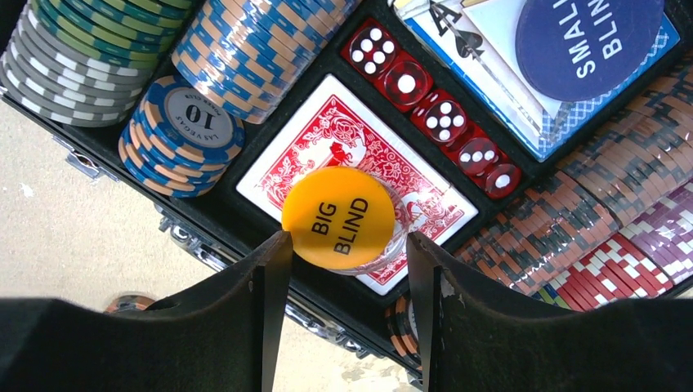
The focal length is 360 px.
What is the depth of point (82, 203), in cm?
18.5
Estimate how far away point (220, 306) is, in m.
0.073
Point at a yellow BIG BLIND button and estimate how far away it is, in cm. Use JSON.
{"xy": [337, 212], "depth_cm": 15.0}
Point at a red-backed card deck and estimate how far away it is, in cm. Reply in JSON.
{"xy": [333, 135], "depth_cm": 14.6}
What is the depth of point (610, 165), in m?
0.138
